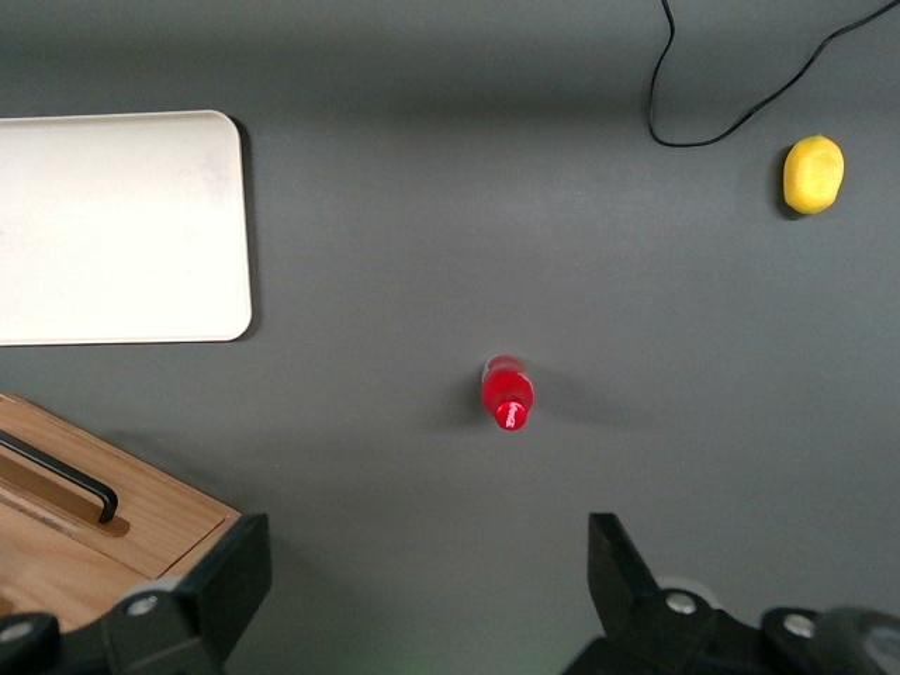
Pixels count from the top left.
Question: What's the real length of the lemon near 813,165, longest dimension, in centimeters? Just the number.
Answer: 8.2

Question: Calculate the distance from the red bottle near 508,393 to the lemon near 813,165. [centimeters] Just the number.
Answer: 41.6

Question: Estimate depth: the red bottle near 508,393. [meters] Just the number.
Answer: 0.494

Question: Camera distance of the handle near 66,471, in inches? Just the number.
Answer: 21.4

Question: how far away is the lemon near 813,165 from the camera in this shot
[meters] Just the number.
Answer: 0.573

